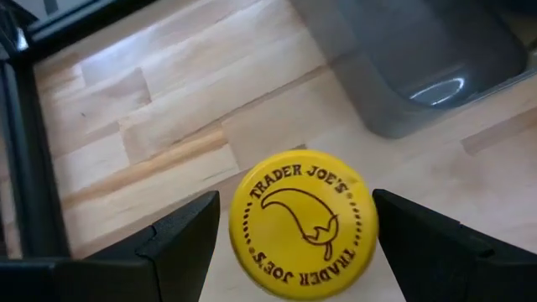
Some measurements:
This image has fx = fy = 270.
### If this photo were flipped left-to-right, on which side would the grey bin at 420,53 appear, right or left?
left

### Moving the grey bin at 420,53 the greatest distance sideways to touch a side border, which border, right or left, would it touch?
left

